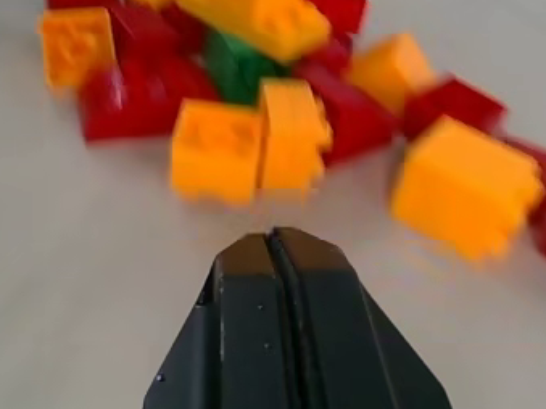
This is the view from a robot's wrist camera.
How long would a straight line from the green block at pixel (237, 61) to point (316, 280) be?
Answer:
approx 19.5 cm
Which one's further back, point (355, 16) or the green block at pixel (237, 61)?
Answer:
The more distant is point (355, 16).
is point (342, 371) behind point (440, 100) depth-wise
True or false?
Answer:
false
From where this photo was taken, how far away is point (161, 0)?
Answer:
28.4 cm or so.
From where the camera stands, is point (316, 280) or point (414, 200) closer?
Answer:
The nearer one is point (316, 280).
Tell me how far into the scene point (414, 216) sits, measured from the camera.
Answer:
The camera is 23.4 cm from point (414, 216).
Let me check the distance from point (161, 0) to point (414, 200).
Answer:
Best guess: 14.5 cm.
